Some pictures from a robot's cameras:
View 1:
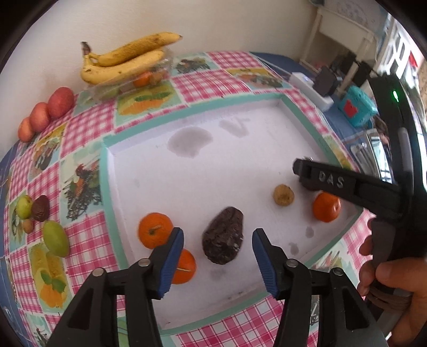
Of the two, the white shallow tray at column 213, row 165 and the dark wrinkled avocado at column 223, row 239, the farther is the white shallow tray.
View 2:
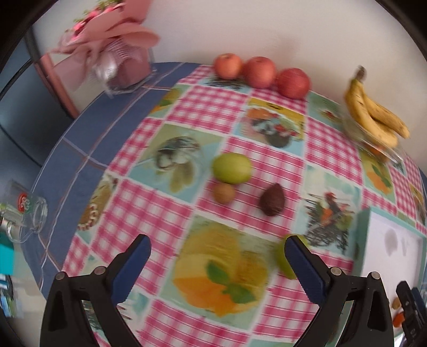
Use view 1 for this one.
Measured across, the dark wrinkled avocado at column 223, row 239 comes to 3.6 cm.
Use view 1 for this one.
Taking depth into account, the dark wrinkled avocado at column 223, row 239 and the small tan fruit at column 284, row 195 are 8.5 cm apart.
